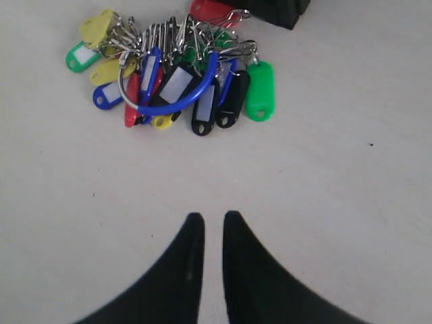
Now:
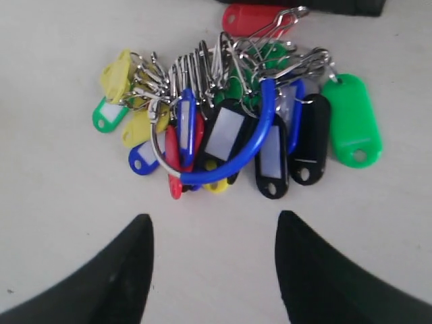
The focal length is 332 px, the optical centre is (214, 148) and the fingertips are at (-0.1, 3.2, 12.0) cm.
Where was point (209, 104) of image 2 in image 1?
[170, 62]
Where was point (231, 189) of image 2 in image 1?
[172, 128]
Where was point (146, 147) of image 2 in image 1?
[111, 87]
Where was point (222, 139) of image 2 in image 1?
[174, 88]
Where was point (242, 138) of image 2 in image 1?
[188, 90]
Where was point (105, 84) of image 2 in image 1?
[85, 31]
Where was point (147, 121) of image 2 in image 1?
[117, 67]
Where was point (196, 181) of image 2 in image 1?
[149, 113]
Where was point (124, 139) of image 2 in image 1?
[92, 78]
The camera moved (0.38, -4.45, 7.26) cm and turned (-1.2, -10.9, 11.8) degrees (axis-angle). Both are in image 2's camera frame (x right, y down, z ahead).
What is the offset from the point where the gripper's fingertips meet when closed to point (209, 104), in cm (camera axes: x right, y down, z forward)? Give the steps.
Same point in image 1: (170, 62)
Lens distortion: small
Corrected for the turn = (170, 62) rotated by (1.2, 10.9, -11.8) degrees = (216, 60)
Disparity in y = 60 − 104 = -44 px
Pixels from centre = 60 − 148 = -88 px
Depth = (focal length × move down − pixels from centre × move ahead) / disparity = (332 × (-4.45) − (-88) × 7.26) / (-44) = (-1477.4 − (-638.88)) / (-44) = -838.52 / (-44) = 19.1 cm
Right of the camera = (x − centre x) × depth / focal length = (209 − 214) × 19.1 / 332 = -0.3 cm
Down from the camera = (y − centre y) × depth / focal length = (104 − 148) × 19.1 / 332 = -2.5 cm
Offset = (right, down, depth) − fingertips = (-0.3, -2.5, 19.1) − (-0.1, 3.2, 12.0) = (-0.2, -5.7, 7.1) cm
Would the fingertips close on that exact spot? no
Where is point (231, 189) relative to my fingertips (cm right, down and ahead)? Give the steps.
Same point in image 1: (172, 128)
Lens distortion: small
Corrected for the turn = (172, 128) rotated by (1.2, 10.9, -11.8) degrees = (231, 124)
Disparity in y = 124 − 189 = -65 px
Pixels from centre = 124 − 148 = -24 px
Depth = (focal length × move down − pixels from centre × move ahead) / disparity = (332 × (-4.45) − (-24) × 7.26) / (-65) = (-1477.4 − (-174.24)) / (-65) = -1303.16 / (-65) = 20.0 cm
Right of the camera = (x − centre x) × depth / focal length = (231 − 214) × 20.0 / 332 = 1.0 cm
Down from the camera = (y − centre y) × depth / focal length = (189 − 148) × 20.0 / 332 = 2.5 cm
Offset = (right, down, depth) − fingertips = (1.0, 2.5, 20.0) − (-0.1, 3.2, 12.0) = (1.1, -0.7, 8.0) cm
Would the fingertips close on that exact spot? no
